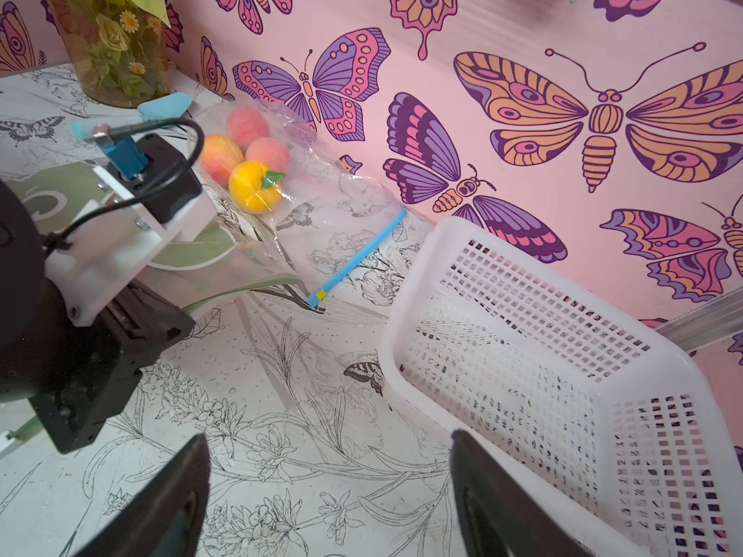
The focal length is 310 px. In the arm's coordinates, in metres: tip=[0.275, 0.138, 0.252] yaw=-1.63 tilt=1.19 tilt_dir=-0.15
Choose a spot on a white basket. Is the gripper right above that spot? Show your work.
White basket: at (510, 354)
Spot straight below the gripper: (269, 525)
Offset right in the image ~ 0.314 m
Offset up in the image ~ 0.188 m
Image right, in the arm's axes = (cos(yaw), sin(yaw)) = (cos(-1.63), sin(-1.63)) = (-0.059, -0.998)
Image up, in the arm's axes = (-sin(yaw), cos(yaw)) = (0.998, -0.059)
Move = offset right * image right + offset up * image up = 0.314 * (-0.059, -0.998) + 0.188 * (0.998, -0.059) = (0.169, -0.324) m
New position = tip + move = (0.275, 0.138) + (0.169, -0.324) = (0.444, -0.186) m
Length of the move = sqrt(0.169**2 + (-0.324)**2) = 0.365 m
Lined up (within 0.02 m)? 0.365 >= 0.02, so no
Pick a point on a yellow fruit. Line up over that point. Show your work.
Yellow fruit: at (256, 196)
Spot straight below the gripper: (269, 525)
Offset right in the image ~ -0.069 m
Offset up in the image ~ 0.335 m
Image right, in the arm's axes = (cos(yaw), sin(yaw)) = (cos(-1.63), sin(-1.63)) = (-0.059, -0.998)
Image up, in the arm's axes = (-sin(yaw), cos(yaw)) = (0.998, -0.059)
Move = offset right * image right + offset up * image up = -0.069 * (-0.059, -0.998) + 0.335 * (0.998, -0.059) = (0.338, 0.049) m
New position = tip + move = (0.275, 0.138) + (0.338, 0.049) = (0.613, 0.187) m
Length of the move = sqrt(0.338**2 + 0.049**2) = 0.342 m
Lined up before the move (within 0.02 m)? 0.342 >= 0.02, so no
